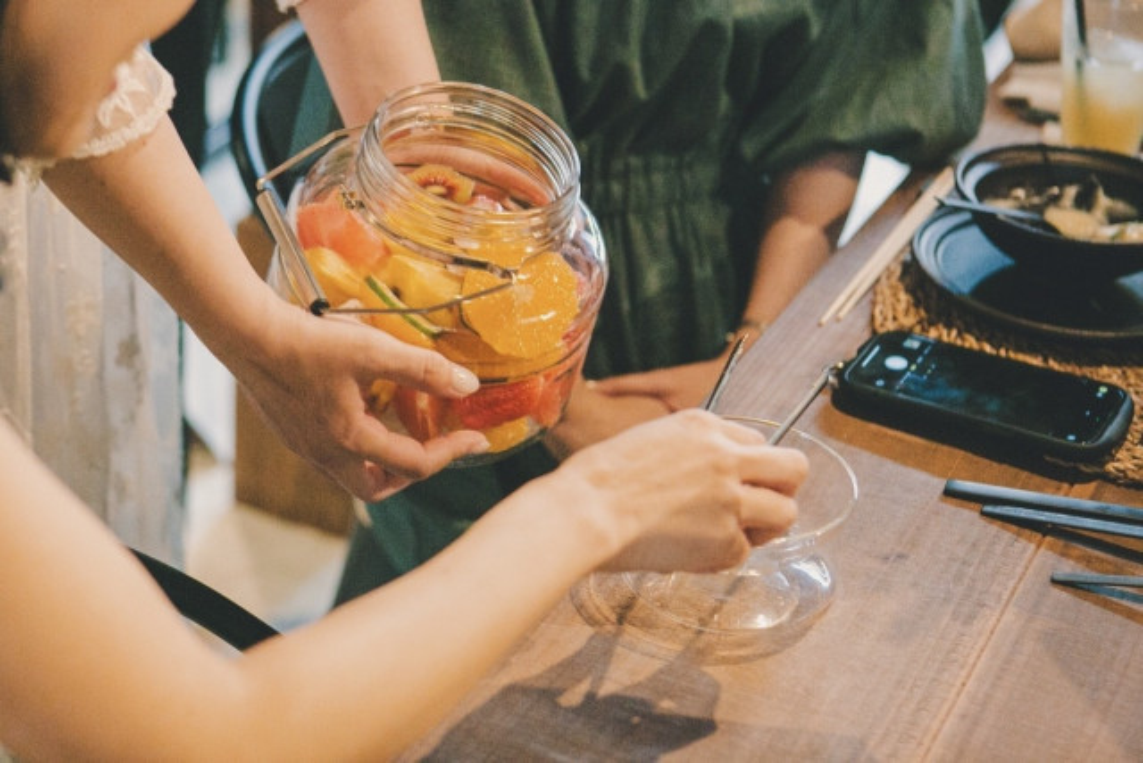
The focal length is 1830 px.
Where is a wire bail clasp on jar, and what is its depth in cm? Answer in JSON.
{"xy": [349, 199], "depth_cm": 86.5}
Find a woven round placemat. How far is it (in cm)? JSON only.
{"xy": [983, 335], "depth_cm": 100.5}
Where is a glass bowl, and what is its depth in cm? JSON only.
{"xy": [747, 588], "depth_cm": 83.6}
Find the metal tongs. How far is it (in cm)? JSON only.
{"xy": [792, 413], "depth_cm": 91.4}
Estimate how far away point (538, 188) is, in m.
0.91
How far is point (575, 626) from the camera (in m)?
0.81
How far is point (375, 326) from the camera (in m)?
0.84
